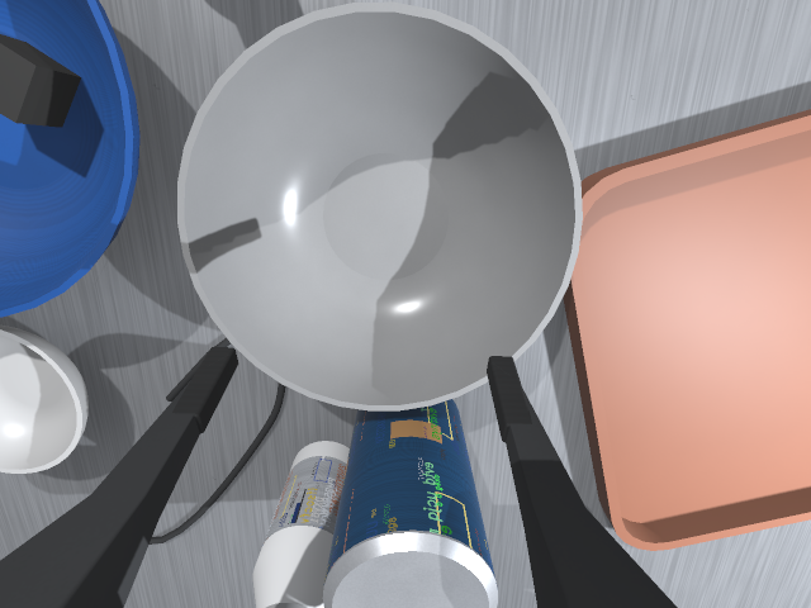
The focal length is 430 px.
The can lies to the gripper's right.
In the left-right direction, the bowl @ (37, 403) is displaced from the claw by 21.3 cm to the left.
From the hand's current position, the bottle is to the left.
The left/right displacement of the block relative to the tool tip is 14.7 cm to the left.
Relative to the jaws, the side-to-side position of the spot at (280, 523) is 5.0 cm to the left.
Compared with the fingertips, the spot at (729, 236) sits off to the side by 19.0 cm to the right.
